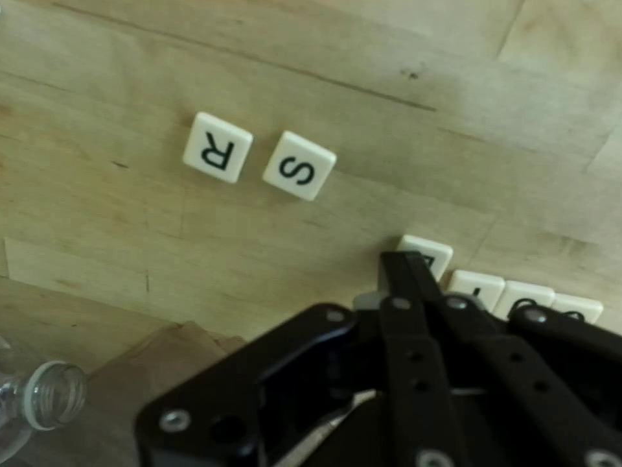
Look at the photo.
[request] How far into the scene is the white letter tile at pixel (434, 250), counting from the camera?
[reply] The depth is 17.0 cm.
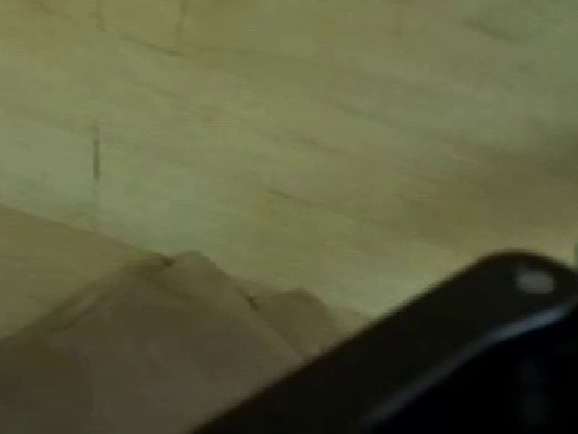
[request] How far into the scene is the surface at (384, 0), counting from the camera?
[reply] The depth is 16.3 cm.
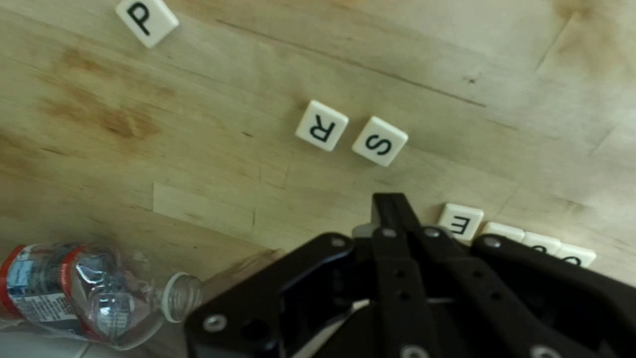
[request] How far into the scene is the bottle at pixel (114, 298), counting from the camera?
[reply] The depth is 20.8 cm.
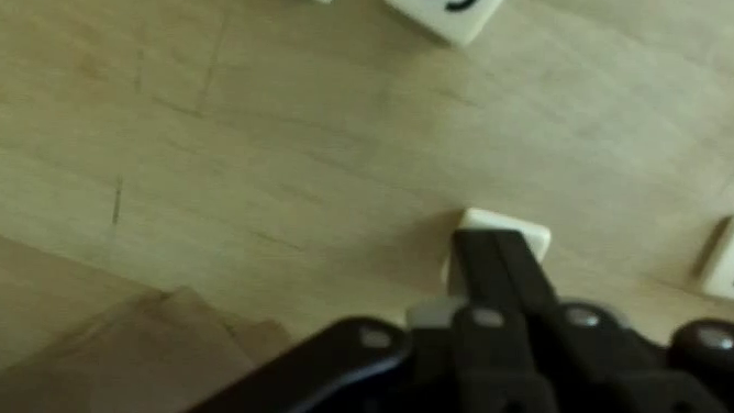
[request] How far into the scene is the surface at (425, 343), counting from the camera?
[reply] The depth is 13.0 cm.
